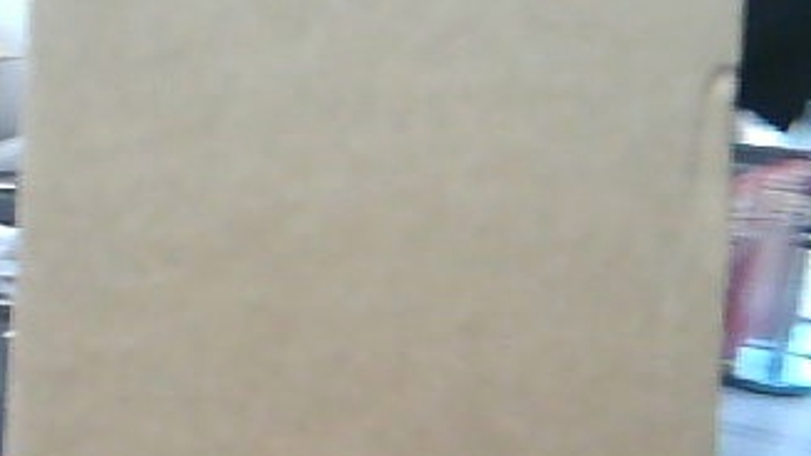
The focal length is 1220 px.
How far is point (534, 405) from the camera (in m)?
0.081
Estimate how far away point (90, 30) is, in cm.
8.1
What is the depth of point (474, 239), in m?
0.080
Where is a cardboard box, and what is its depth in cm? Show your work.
Position in the image: (360, 385)
Edges: (11, 392), (715, 429)
Size in pixels = √((715 − 11)² + (429 − 392)²) = 705 px
Real size ≈ 4.7 cm
Depth = focal length × real size / size in pixels = 1220 × 4.7 / 705 = 8.1 cm
